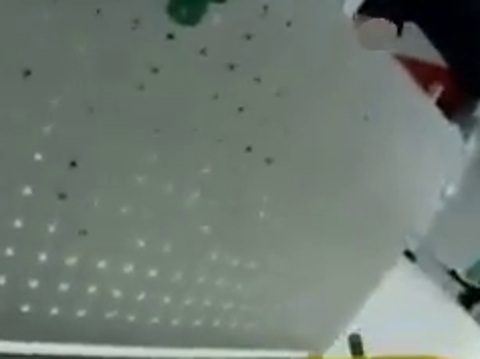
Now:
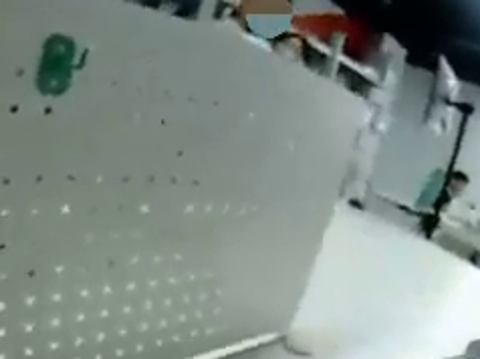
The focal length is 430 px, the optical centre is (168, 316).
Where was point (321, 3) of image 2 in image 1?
[428, 49]
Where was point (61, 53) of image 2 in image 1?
out of view
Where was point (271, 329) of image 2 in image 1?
[305, 345]
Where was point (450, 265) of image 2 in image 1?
out of view
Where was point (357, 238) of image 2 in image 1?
[402, 287]
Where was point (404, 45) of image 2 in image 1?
out of view
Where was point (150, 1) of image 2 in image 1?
out of view
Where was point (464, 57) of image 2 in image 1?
out of view
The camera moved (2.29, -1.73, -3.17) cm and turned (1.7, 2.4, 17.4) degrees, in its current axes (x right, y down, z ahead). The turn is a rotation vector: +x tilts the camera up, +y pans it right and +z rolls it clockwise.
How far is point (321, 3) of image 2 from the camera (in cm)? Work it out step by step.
Same point in image 1: (428, 49)
Lens distortion: too large to triangulate
Depth ~ 313.6 cm
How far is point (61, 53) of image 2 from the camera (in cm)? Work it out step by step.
Same point in image 1: out of view, so can't triangulate
Depth ~ 25.1 cm
